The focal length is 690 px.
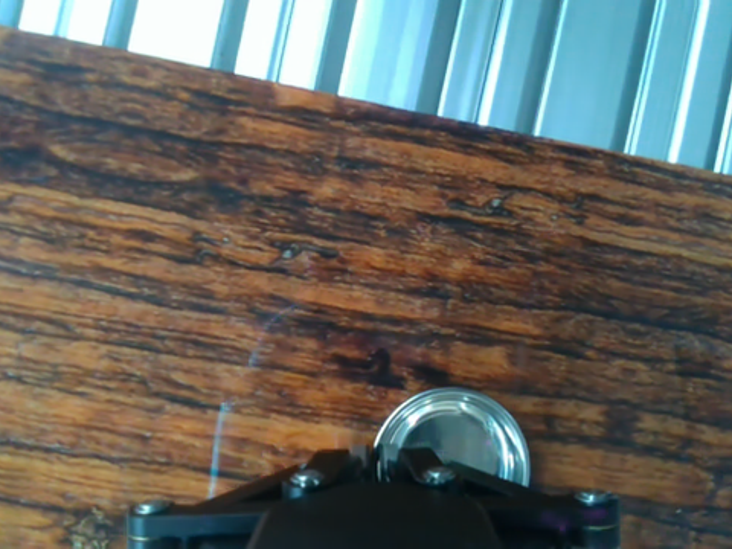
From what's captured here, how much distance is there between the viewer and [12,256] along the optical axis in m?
0.262

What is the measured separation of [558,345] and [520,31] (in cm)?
12.7

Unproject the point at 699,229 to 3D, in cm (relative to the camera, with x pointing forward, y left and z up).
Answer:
(27.9, -13.7, 1.8)

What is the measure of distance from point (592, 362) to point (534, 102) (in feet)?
0.353

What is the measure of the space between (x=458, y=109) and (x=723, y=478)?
0.187 m

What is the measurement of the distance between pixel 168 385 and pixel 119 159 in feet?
0.288

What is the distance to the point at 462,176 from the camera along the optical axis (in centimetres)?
27.3

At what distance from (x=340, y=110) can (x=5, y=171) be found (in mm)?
127

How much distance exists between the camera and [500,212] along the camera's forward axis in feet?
0.899

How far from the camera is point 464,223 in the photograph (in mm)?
273

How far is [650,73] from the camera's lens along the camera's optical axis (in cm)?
27.9

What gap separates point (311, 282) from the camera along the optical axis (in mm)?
270

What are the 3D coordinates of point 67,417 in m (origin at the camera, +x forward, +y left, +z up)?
(0.264, 0.112, -0.054)

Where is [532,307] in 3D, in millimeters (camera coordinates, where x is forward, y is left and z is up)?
(275, -67, -13)

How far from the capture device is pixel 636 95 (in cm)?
27.8

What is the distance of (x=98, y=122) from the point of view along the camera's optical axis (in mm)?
263

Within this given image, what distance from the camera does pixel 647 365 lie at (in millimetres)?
279

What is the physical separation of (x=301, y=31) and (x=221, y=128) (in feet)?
0.161
